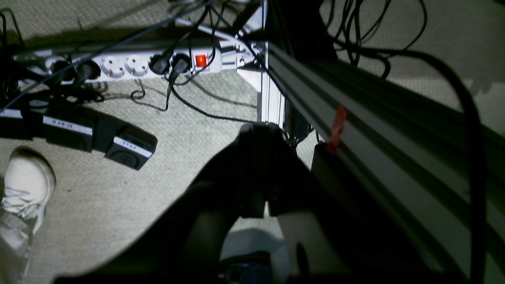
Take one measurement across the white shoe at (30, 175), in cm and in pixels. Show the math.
Real size ≈ 17.8 cm
Edge pixels: (17, 215), (38, 154)
Apparent size = √((38 − 17)² + (215 − 154)²) = 65 px
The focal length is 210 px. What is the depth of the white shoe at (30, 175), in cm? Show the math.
Depth = focal length × real size ÷ apparent size = 210 × 17.8 ÷ 65 = 57.5 cm
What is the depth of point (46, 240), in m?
0.76
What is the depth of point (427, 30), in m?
0.59
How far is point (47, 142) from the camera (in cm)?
52.8
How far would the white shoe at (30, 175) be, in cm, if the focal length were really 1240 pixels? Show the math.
Depth = focal length × real size ÷ apparent size = 1240 × 17.8 ÷ 65 = 339.6 cm
